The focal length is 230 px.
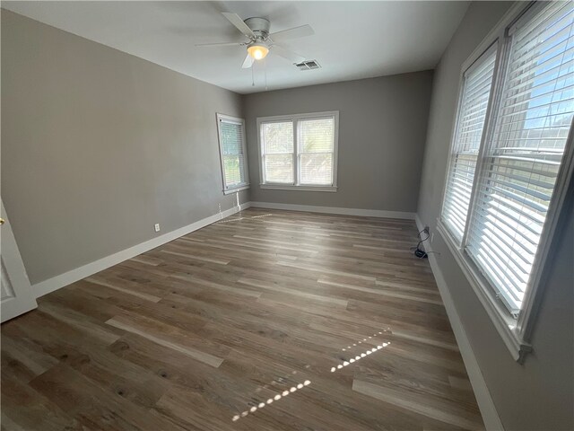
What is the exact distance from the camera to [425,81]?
391cm

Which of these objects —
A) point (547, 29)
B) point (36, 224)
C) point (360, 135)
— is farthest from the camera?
point (360, 135)

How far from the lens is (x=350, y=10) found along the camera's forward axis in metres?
2.12

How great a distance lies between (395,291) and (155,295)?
2351 millimetres

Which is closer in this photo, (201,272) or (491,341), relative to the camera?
(491,341)

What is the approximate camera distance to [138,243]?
10.7 feet

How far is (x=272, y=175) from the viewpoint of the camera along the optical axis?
5484mm

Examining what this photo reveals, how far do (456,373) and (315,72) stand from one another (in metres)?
4.09

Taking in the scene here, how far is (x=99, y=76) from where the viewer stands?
266 centimetres

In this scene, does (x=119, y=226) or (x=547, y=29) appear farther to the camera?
(x=119, y=226)

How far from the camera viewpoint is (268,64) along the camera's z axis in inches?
132

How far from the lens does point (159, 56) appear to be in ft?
9.91

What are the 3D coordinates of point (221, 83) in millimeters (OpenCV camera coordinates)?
(-1204, -2433, 4312)

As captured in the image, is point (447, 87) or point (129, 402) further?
point (447, 87)

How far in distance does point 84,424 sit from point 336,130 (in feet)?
15.9

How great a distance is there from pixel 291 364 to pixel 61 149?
300 centimetres

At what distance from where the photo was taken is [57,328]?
74.8 inches

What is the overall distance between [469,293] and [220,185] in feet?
14.1

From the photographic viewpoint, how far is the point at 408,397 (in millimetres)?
1305

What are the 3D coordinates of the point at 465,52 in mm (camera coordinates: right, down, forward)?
(1646, -1498, 2143)

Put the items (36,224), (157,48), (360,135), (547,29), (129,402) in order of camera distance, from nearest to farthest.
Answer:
(547,29)
(129,402)
(36,224)
(157,48)
(360,135)

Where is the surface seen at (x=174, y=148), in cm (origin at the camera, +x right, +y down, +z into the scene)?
(-178, -106, 369)

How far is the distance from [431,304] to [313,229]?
7.43 ft
